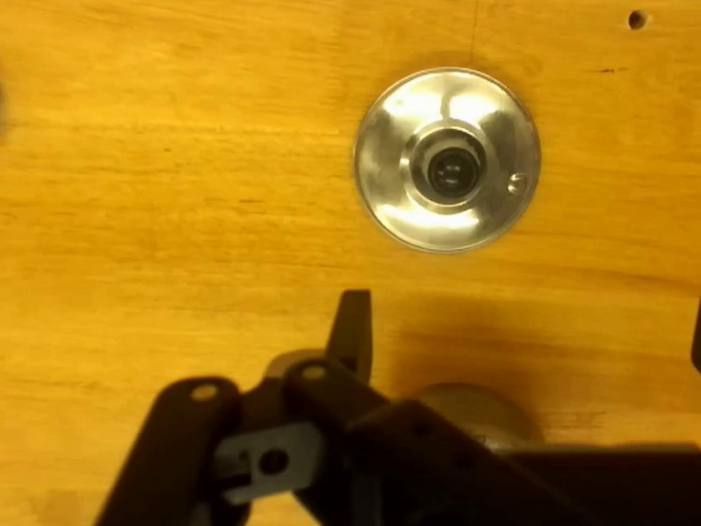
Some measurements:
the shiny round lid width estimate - 9.3 cm.
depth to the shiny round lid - 29.6 cm.
